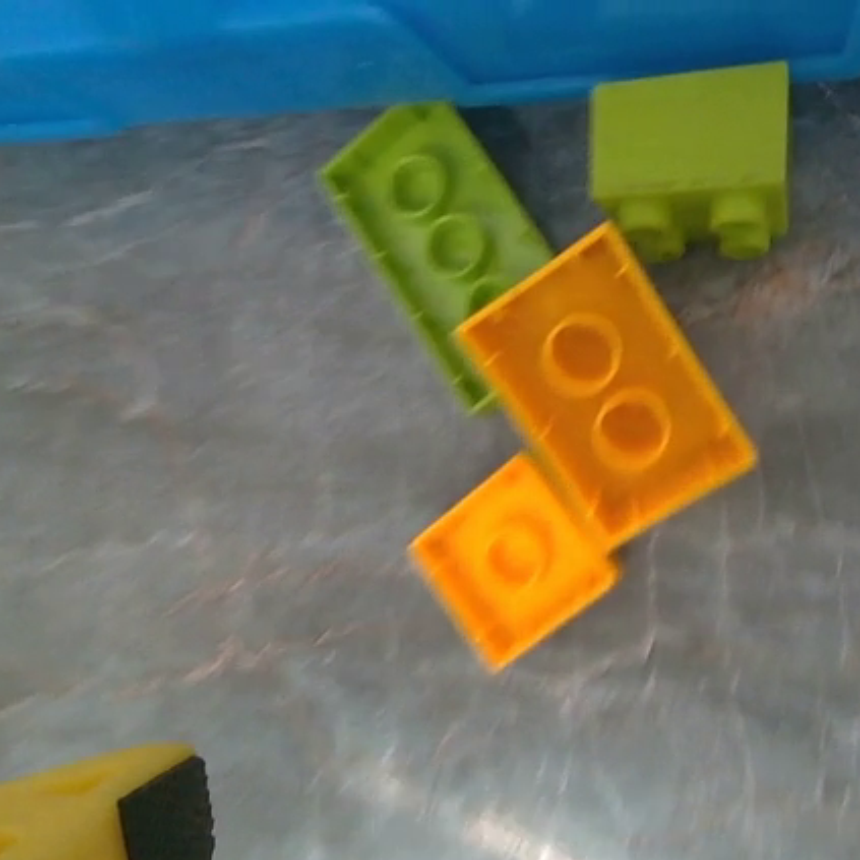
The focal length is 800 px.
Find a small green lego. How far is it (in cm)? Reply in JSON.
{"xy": [688, 147], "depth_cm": 13.0}
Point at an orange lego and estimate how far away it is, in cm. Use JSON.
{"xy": [511, 564], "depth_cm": 16.1}
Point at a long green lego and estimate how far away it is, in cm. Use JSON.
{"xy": [440, 222], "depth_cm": 16.2}
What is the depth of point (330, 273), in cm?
18.6
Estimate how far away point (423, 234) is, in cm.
16.7
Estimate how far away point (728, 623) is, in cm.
15.9
